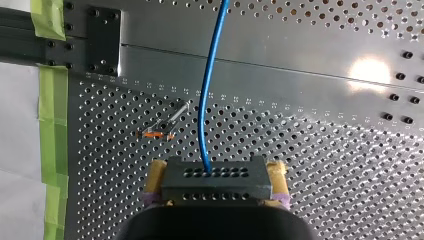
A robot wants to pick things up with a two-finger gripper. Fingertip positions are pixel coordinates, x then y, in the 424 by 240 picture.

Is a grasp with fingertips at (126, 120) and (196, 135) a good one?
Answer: Yes

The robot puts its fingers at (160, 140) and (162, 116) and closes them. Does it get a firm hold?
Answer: Yes

